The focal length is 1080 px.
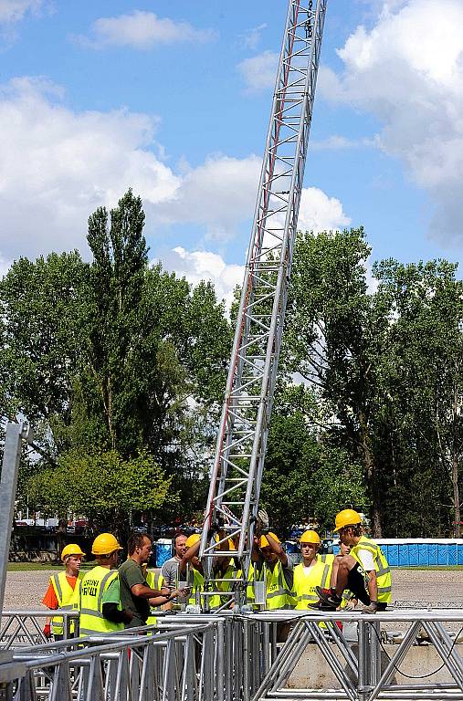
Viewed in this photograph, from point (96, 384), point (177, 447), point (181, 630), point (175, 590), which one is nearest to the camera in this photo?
point (181, 630)

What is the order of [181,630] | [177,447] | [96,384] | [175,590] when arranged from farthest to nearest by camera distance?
[177,447] > [96,384] > [175,590] > [181,630]

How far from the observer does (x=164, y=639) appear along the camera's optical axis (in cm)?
863

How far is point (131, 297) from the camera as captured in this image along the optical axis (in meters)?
52.8

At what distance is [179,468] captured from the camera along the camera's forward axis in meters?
63.3

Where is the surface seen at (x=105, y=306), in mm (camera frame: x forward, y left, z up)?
(52500, 6126, 2153)

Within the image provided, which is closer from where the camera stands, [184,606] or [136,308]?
[184,606]

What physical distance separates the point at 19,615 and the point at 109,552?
3.24 m

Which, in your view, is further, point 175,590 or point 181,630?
point 175,590

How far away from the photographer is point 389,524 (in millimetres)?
63656

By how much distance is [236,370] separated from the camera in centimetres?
1903

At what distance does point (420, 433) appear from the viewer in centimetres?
6159

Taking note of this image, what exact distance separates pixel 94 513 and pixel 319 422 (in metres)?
15.6

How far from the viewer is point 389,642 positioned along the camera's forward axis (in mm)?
13273

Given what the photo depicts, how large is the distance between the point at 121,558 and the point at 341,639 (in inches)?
1587

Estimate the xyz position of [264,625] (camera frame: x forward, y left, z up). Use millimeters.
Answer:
(12531, -381, -3195)

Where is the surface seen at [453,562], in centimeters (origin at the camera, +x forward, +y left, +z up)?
(5472, -1124, -1076)

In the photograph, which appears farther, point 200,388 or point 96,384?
point 200,388

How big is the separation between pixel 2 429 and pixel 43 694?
55.8 m

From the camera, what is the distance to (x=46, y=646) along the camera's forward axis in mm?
6988

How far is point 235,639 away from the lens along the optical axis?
11383mm

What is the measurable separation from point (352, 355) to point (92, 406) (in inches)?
668

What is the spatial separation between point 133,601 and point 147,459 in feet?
145
